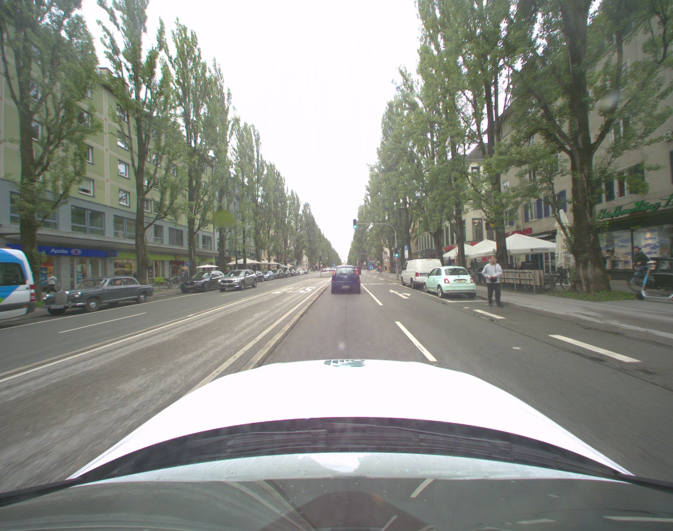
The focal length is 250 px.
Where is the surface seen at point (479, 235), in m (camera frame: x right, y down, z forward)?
(21.68, -4.46, 39.50)

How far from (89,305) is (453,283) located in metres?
16.0

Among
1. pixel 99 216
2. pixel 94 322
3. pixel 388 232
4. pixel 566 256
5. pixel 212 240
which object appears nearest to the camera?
pixel 94 322

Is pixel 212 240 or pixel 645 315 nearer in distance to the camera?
pixel 645 315

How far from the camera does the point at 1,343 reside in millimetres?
6067

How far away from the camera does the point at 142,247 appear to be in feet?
66.6

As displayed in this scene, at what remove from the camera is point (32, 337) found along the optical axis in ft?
21.2

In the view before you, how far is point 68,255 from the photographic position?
19988mm

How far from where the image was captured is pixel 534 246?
16246mm

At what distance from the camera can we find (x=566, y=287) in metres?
11.3

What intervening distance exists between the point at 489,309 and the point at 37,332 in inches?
536

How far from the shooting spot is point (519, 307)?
876 cm

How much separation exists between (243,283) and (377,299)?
41.1 ft

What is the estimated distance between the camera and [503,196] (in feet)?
36.8

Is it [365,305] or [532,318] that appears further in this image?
[365,305]

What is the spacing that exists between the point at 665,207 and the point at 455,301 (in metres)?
12.5

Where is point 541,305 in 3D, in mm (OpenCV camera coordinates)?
(6911, 1403, 8689)

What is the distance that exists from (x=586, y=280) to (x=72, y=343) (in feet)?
54.8

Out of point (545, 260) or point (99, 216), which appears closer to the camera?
point (545, 260)

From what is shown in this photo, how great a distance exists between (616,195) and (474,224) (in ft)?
62.1

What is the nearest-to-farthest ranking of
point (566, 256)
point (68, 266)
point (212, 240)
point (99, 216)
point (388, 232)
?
1. point (566, 256)
2. point (68, 266)
3. point (99, 216)
4. point (212, 240)
5. point (388, 232)

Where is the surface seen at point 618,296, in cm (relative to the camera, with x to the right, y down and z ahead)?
(1018, 118, 924)

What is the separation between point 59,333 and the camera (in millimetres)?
6897
